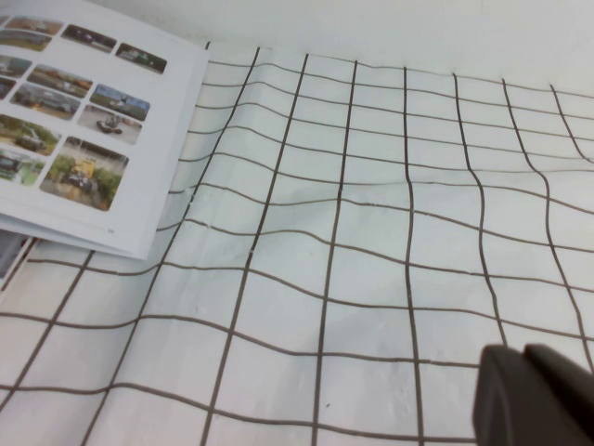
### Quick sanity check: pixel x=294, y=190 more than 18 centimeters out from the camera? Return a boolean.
True

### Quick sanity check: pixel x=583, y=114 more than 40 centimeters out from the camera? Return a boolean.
True

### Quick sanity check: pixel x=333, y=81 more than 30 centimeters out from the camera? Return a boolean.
True

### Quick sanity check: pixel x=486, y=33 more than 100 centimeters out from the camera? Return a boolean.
False

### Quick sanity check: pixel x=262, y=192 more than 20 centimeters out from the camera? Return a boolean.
True

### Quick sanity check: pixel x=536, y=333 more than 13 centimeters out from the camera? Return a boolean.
True

